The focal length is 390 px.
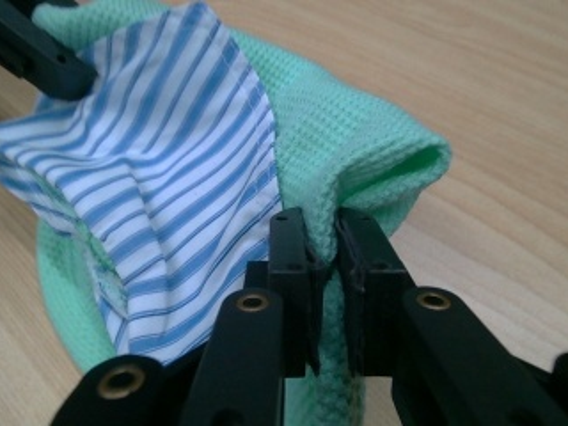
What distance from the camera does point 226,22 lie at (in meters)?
0.238

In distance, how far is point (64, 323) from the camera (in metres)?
0.129

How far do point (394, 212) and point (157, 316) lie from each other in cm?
7.7

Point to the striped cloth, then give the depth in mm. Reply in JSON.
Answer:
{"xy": [151, 178], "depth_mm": 145}

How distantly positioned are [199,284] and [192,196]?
0.115 ft

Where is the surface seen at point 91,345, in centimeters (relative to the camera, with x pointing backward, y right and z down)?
(-11.9, -6.0, 4.1)

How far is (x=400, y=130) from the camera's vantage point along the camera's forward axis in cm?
9.4

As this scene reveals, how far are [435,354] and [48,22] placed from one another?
169 mm

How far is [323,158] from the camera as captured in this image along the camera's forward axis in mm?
102

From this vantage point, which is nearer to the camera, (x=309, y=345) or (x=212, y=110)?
(x=309, y=345)

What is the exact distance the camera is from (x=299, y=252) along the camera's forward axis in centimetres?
8.1

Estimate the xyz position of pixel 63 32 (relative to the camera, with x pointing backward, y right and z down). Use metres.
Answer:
(-0.144, -0.083, -0.068)

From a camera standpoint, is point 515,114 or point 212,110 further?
point 515,114

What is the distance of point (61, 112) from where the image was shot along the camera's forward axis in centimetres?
13.8

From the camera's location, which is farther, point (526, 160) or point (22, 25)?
point (526, 160)

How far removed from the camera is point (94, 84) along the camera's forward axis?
136 mm

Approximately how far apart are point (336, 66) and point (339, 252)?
6.07 inches

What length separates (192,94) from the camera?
0.135 m
